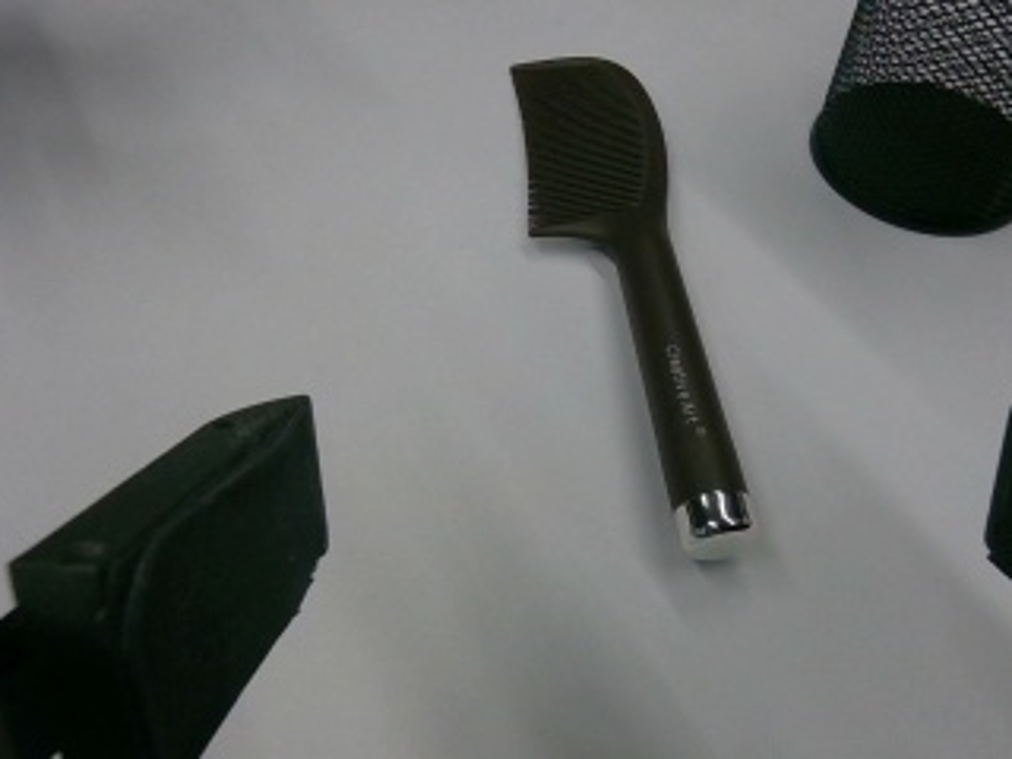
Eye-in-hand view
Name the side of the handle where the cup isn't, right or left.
left
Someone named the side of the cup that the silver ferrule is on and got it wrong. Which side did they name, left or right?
right
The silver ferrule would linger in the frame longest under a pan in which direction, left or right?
right
